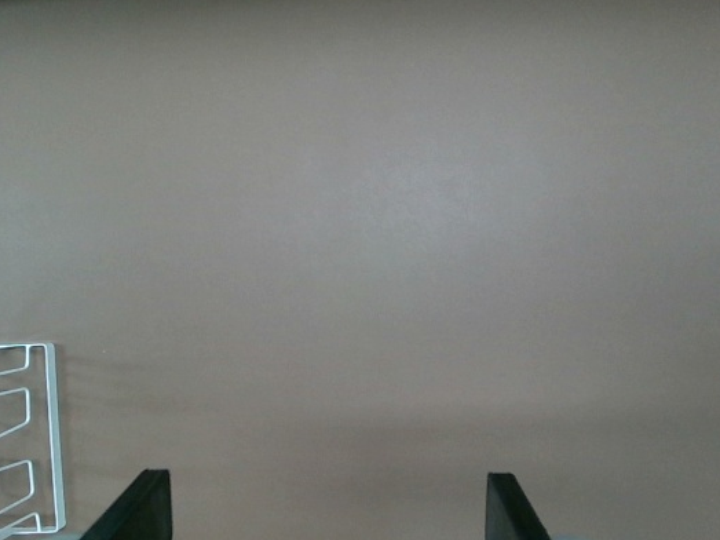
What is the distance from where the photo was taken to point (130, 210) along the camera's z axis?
2.079ft

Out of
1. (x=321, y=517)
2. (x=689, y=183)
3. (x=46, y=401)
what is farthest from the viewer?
(x=46, y=401)

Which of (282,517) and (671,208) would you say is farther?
(282,517)

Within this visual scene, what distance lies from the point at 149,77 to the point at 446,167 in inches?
14.38

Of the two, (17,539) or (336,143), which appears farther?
(17,539)

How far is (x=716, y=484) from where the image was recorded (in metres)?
0.539

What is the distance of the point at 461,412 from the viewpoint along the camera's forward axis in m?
0.577

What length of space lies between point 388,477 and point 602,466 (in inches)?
8.97

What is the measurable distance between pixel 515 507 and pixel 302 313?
0.489 meters

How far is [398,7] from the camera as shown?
594mm

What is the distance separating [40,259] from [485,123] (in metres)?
0.549

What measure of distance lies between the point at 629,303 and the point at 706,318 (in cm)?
7.8

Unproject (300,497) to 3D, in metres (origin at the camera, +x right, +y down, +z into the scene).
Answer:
(-0.067, 0.259, 0.599)

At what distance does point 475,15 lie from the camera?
1.911ft

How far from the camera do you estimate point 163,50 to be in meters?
0.632

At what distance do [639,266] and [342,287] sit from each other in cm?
31.7

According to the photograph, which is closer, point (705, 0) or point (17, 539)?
point (705, 0)

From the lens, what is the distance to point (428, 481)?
0.580m

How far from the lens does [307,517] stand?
59.8 centimetres

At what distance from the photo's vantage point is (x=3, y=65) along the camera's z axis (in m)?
0.660

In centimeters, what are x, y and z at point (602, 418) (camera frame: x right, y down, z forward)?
(25.7, 15.7, 55.6)

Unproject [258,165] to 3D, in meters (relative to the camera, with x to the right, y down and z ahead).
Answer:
(-0.116, -0.118, 0.613)

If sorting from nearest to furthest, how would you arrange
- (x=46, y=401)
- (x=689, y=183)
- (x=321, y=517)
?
(x=689, y=183) → (x=321, y=517) → (x=46, y=401)
